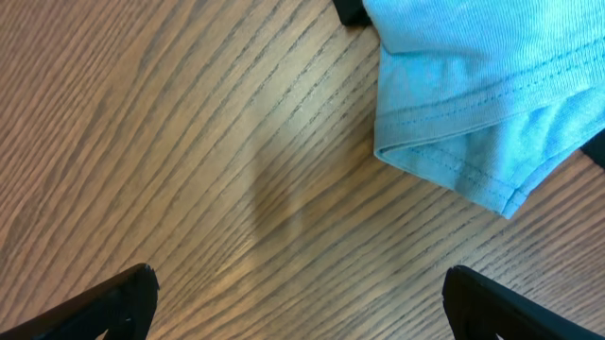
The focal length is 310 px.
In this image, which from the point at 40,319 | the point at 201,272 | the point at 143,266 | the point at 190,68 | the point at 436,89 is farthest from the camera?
the point at 201,272

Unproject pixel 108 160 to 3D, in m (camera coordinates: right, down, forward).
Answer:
(-0.116, -0.005, 0.184)

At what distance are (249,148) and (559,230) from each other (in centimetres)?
16.1

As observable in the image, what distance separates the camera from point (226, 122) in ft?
0.547

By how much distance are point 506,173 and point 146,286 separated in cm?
15.2

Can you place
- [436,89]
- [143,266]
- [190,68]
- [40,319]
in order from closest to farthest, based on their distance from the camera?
[40,319]
[143,266]
[436,89]
[190,68]

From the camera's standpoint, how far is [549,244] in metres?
0.151

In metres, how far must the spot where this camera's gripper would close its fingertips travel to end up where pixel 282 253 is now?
0.083

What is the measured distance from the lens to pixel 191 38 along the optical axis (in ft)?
0.528

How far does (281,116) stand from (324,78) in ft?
0.096

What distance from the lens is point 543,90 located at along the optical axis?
0.407ft

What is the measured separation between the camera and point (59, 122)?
0.606 ft

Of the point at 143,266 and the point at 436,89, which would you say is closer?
the point at 143,266

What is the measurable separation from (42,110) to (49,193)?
53mm

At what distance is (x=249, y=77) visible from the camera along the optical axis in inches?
6.30

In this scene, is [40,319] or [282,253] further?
[282,253]

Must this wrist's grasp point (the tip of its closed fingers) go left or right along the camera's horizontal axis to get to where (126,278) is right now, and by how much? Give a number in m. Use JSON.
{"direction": "left", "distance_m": 0.046}

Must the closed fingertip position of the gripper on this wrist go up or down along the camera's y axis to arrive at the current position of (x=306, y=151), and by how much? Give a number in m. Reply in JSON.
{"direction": "up", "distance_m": 0.044}

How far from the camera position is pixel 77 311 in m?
0.063

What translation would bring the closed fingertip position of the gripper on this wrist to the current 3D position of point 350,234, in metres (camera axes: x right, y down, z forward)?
(0.028, 0.001, 0.073)

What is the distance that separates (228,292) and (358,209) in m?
0.096

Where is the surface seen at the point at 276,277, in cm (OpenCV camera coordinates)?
(-1.4, 6.4, 18.0)

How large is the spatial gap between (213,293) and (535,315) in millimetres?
170

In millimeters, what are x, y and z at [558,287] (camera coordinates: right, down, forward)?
(131, 60, 154)

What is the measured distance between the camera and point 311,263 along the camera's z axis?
0.174 metres

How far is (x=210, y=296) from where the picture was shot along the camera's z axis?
0.623 feet
